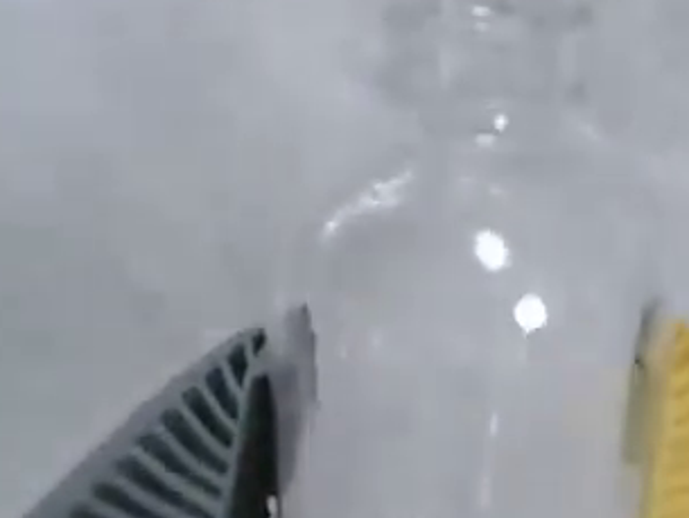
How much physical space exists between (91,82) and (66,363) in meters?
0.06

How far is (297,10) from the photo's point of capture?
0.694 ft

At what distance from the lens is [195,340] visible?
9.01 inches

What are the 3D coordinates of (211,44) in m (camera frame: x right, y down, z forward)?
(-0.028, -0.046, 0.218)

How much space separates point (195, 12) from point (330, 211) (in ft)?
0.17

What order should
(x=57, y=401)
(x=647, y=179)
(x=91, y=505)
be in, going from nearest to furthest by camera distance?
(x=91, y=505) < (x=647, y=179) < (x=57, y=401)

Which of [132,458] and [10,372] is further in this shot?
[10,372]

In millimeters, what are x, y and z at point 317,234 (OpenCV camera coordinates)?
(-6, -5, 216)

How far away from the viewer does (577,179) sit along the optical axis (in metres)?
0.20

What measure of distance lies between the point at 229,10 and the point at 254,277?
0.188ft

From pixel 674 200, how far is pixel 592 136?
0.02 metres

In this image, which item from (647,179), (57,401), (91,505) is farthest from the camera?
(57,401)

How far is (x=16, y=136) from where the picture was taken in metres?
0.23

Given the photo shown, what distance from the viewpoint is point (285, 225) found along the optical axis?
0.720ft

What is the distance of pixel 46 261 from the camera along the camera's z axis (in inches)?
9.29

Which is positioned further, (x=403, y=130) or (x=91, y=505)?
(x=403, y=130)

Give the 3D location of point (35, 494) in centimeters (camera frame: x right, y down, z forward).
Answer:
(-7.1, 5.3, 24.5)

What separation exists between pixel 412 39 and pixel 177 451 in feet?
0.40

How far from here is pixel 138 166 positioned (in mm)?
227

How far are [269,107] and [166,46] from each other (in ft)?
0.09

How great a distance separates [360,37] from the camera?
0.685 feet

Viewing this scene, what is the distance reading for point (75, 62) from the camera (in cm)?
22.7
